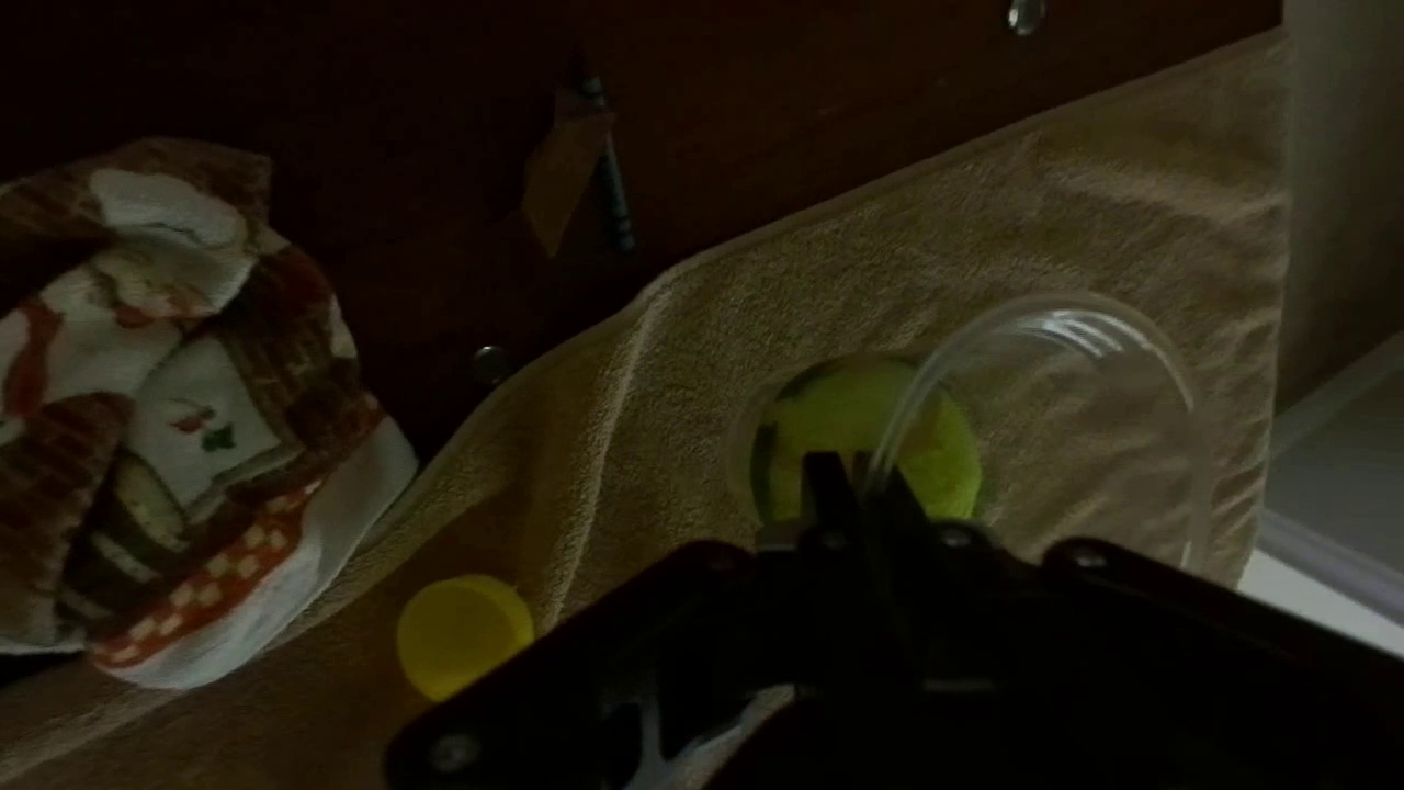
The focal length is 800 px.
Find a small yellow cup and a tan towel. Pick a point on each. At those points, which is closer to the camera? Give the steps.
Small yellow cup: at (463, 636), depth ~ 36.4 cm
Tan towel: at (767, 297), depth ~ 41.1 cm
Compare the depths: 36.4 < 41.1
Answer: small yellow cup
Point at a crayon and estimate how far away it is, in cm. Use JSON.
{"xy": [615, 177], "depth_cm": 35.2}
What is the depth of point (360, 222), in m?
0.319
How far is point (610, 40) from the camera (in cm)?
33.3
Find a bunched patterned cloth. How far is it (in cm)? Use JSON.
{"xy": [197, 418], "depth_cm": 26.5}
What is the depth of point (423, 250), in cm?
33.2
